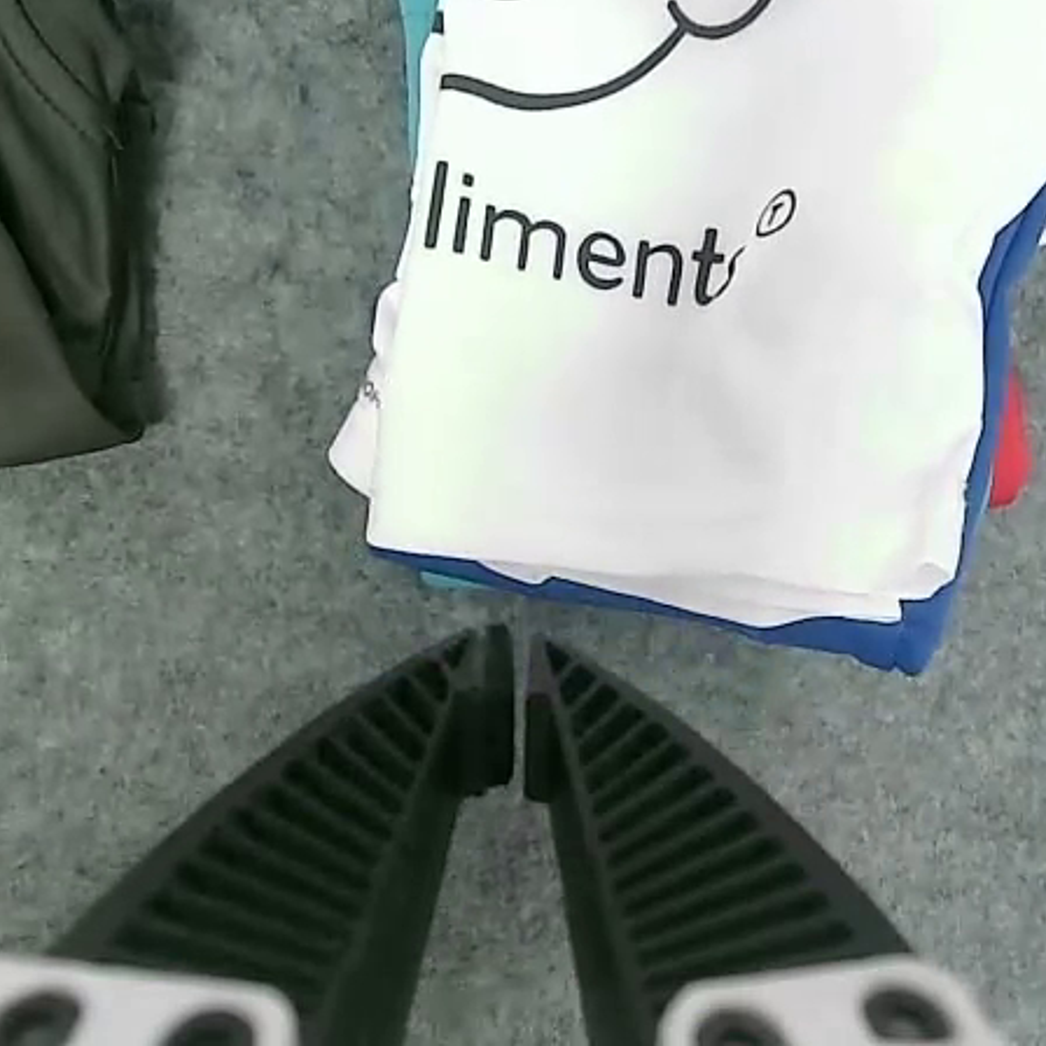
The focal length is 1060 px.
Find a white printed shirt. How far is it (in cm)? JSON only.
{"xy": [736, 276], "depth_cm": 23.0}
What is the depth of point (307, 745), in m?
0.106
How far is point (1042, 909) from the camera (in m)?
0.303
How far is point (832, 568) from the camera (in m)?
0.223
